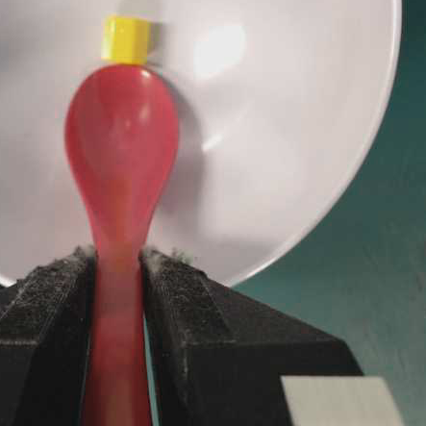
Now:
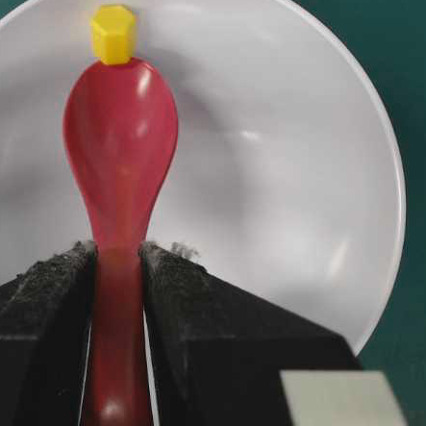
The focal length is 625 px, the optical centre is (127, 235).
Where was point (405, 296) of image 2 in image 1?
out of view
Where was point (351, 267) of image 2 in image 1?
[351, 69]
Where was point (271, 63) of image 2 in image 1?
out of view
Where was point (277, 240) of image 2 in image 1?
[275, 35]
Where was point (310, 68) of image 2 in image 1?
out of view
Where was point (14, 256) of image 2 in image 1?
out of view
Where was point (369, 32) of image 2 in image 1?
out of view
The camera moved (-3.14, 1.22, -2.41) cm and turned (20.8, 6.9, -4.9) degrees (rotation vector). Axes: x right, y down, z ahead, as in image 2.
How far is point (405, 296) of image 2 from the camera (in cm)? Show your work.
Match in image 1: out of view, so can't triangulate
Estimated depth ≈ 23.5 cm
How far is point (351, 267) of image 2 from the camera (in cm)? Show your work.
Match in image 1: (351, 69)
Lens distortion: small
With the camera's turn undone = (351, 69) rotated by (-20.8, -6.9, 4.9) degrees = (268, 317)
Parallax in x = 268 − 351 = -83 px
Pixels from centre = 268 − 127 = 141 px
Depth = (focal length × move right − pixels from centre × move ahead) ÷ parallax = (625 × (-3.14) − 141 × (-2.41)) ÷ (-83) = (-1962.5 − (-339.81)) ÷ (-83) = -1622.69 ÷ (-83) = 19.6 cm
